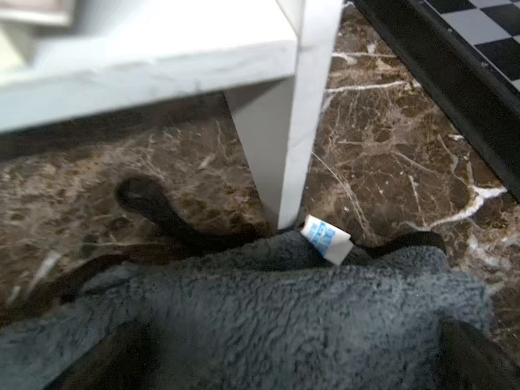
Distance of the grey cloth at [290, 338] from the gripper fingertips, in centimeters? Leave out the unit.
0.2

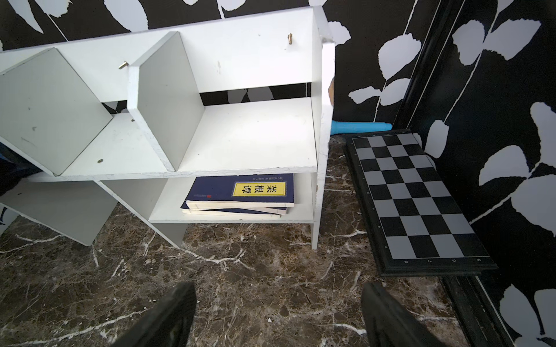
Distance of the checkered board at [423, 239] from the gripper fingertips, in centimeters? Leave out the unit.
39.4

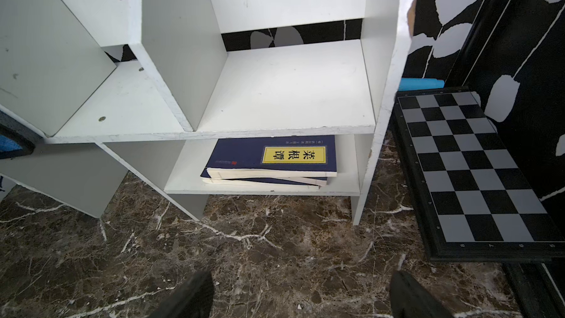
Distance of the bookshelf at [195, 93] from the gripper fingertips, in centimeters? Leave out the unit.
20.3

